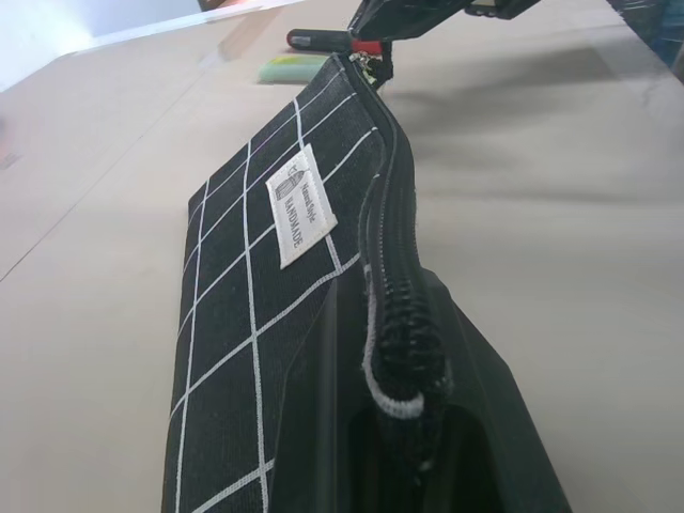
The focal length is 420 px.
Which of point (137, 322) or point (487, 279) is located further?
point (137, 322)

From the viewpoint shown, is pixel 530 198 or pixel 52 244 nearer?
pixel 530 198

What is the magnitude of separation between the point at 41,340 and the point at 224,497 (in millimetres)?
145

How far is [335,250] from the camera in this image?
0.12 m

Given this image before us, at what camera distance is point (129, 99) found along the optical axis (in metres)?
0.45

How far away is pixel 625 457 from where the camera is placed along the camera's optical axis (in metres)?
0.11

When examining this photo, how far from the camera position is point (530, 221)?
179mm

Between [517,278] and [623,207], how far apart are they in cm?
5.9

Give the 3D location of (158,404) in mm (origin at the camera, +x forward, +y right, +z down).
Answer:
(158, -69, 58)

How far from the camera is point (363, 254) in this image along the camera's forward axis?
3.29 inches

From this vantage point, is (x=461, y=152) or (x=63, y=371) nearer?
(x=63, y=371)

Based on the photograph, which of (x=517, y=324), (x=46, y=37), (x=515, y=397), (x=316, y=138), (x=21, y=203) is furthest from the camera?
(x=46, y=37)

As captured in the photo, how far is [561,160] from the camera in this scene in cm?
20.4

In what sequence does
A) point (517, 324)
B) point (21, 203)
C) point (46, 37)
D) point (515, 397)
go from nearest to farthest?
point (515, 397)
point (517, 324)
point (21, 203)
point (46, 37)

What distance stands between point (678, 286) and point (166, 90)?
458mm

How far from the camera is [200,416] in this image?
13.5cm

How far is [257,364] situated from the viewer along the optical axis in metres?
0.12

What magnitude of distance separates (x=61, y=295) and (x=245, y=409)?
160 mm

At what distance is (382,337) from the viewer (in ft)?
0.21

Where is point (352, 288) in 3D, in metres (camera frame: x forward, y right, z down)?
(0.079, 0.002, 0.007)

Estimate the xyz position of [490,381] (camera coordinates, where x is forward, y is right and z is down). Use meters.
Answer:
(0.064, 0.023, 0.020)

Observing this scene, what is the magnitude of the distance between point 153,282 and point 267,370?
11.9 centimetres

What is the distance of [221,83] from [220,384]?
354 mm
